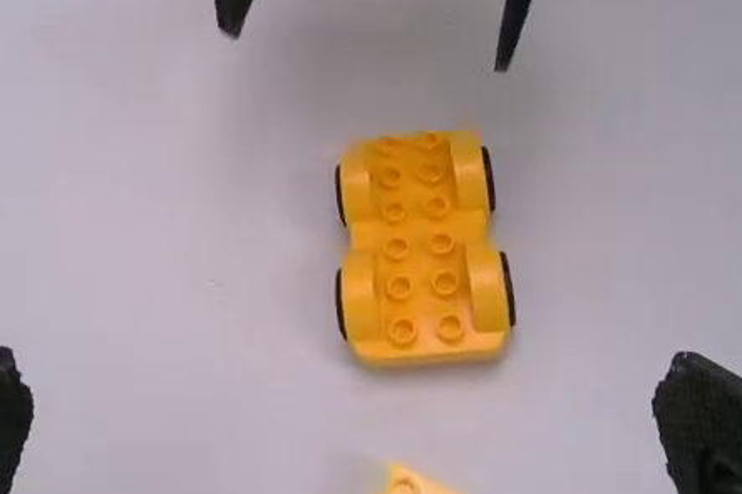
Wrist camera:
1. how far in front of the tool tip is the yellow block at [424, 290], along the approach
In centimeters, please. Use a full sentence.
Along the tool axis, the yellow block at [424, 290] sits beyond the tool tip by 11.6 cm.
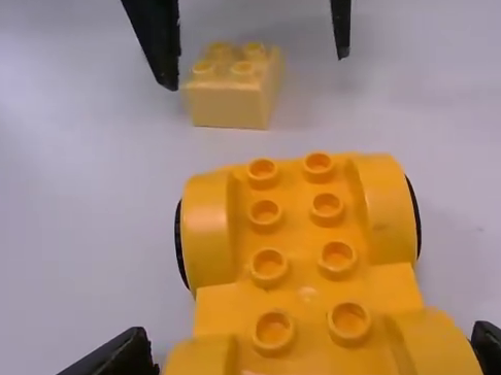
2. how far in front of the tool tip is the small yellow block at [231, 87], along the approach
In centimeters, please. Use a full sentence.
Along the tool axis, the small yellow block at [231, 87] sits beyond the tool tip by 8.7 cm.
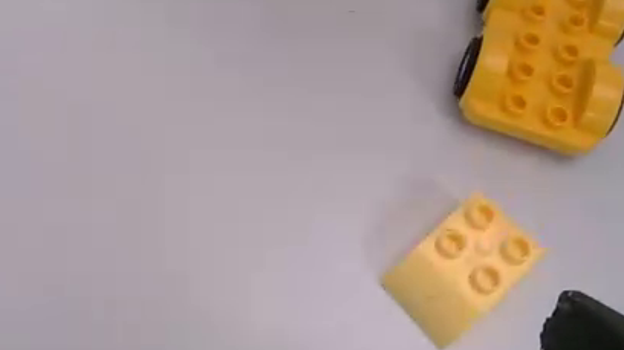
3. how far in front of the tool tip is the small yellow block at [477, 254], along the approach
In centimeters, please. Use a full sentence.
Along the tool axis, the small yellow block at [477, 254] sits beyond the tool tip by 9.7 cm.
